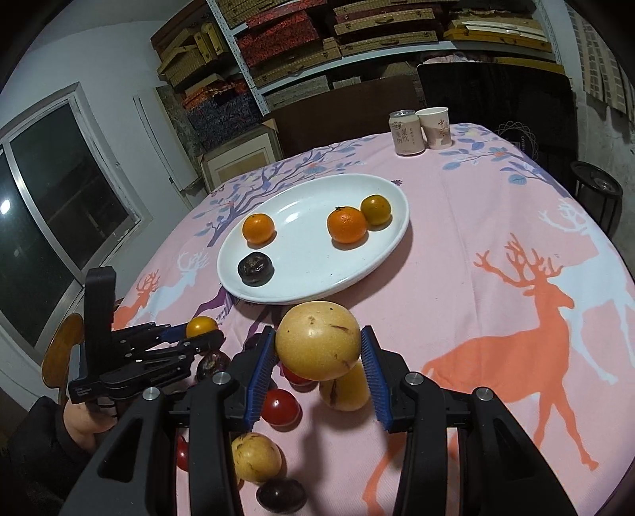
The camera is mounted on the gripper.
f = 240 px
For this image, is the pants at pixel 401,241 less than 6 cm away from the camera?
Not visible
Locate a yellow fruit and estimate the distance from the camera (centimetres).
317,339, 10.7 cm
